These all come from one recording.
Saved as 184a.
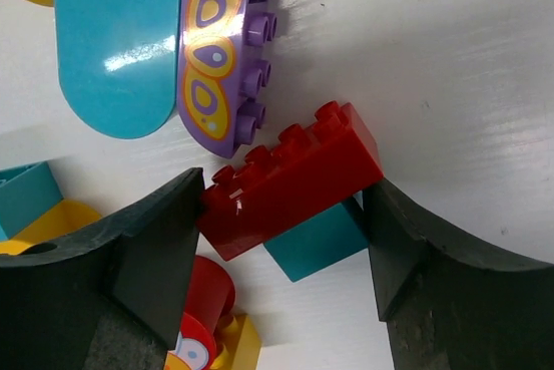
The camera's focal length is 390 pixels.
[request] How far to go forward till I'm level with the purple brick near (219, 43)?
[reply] 0.9cm
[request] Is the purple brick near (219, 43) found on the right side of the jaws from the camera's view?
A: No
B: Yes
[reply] A
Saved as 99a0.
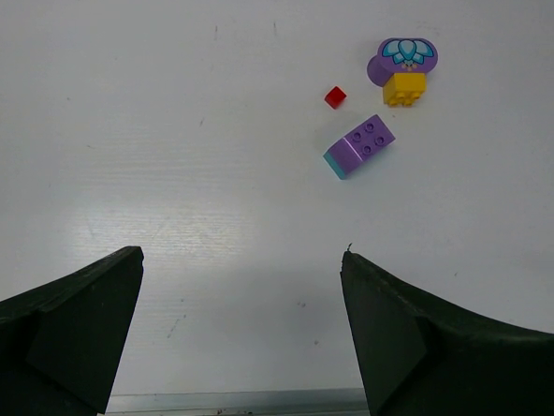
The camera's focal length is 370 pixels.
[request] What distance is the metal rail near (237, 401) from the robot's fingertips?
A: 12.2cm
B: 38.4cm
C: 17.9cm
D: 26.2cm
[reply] D
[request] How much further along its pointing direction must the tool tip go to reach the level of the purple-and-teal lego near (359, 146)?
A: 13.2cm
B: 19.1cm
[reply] B
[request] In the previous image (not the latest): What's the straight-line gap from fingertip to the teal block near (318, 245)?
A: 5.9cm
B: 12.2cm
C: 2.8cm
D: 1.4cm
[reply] C
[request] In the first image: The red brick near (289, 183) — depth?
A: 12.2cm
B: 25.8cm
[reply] A
